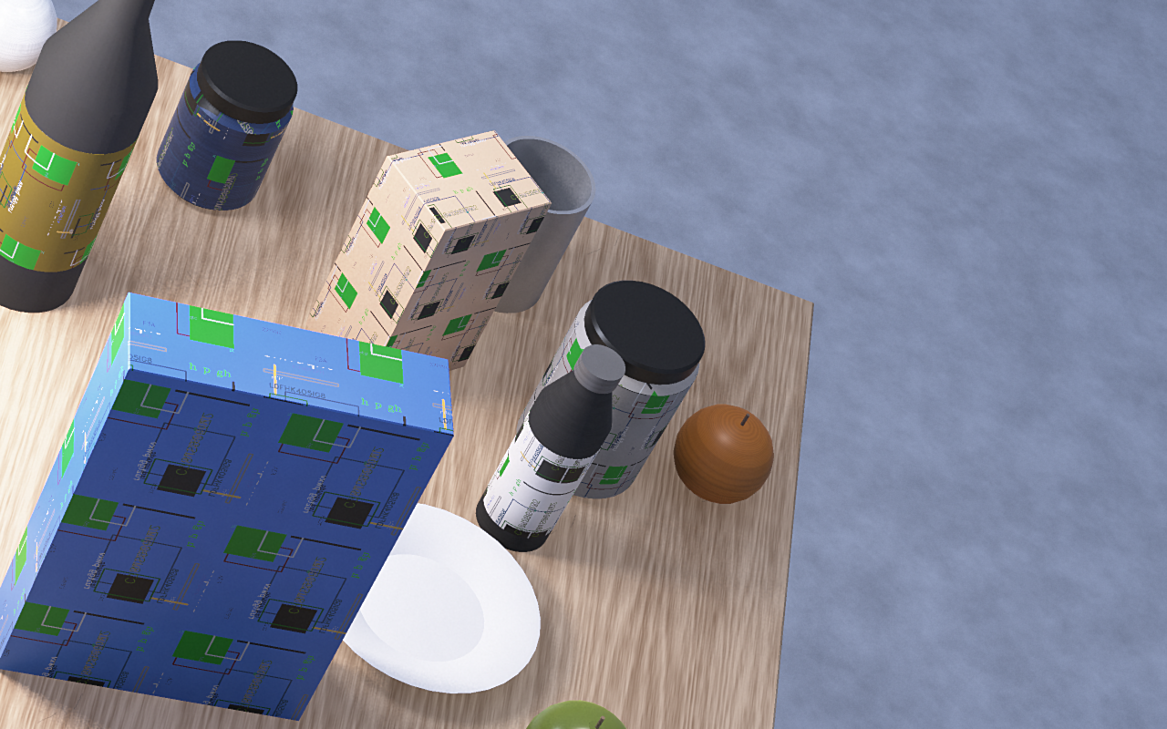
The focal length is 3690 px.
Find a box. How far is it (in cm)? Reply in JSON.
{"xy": [221, 508], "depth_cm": 210.3}
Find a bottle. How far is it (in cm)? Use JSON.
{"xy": [552, 452], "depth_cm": 235.5}
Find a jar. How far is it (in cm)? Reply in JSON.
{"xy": [227, 126], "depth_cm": 246.6}
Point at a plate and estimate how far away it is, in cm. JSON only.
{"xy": [448, 609], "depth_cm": 235.9}
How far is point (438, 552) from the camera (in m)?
2.38
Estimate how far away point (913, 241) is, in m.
3.81
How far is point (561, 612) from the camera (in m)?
2.40
